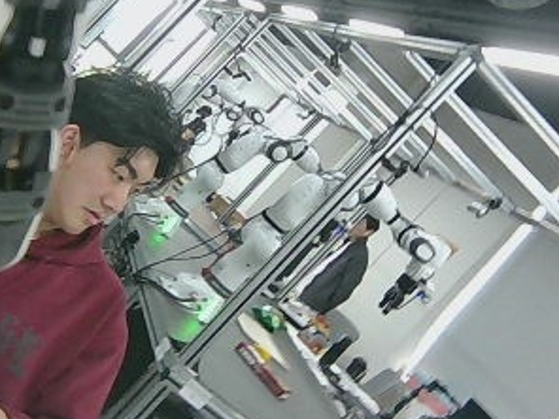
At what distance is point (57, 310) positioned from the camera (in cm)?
123.2

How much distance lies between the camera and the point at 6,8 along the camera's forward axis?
0.136m

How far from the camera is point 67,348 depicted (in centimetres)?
123.9

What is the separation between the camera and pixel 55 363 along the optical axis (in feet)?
4.039

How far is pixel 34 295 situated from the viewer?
1.225 metres

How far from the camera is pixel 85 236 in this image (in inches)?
50.97

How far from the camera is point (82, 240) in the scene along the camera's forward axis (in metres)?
1.291

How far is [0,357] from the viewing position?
118.0 cm
